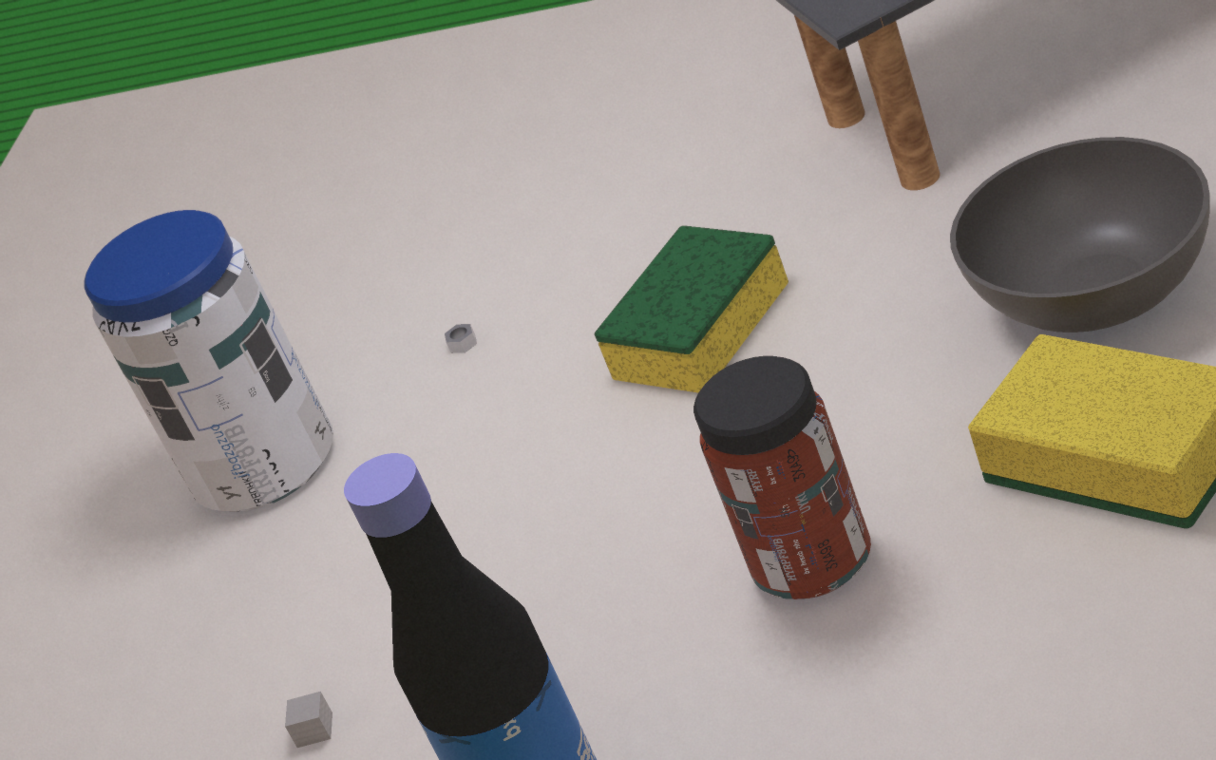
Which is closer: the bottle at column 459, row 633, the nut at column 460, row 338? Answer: the bottle
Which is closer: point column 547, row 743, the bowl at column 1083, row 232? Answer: point column 547, row 743
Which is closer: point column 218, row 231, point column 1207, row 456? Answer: point column 1207, row 456
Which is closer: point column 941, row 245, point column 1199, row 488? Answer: point column 1199, row 488
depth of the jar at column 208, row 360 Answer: approximately 1.32m
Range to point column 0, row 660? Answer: approximately 1.35m
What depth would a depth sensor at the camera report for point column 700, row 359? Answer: approximately 1.33m
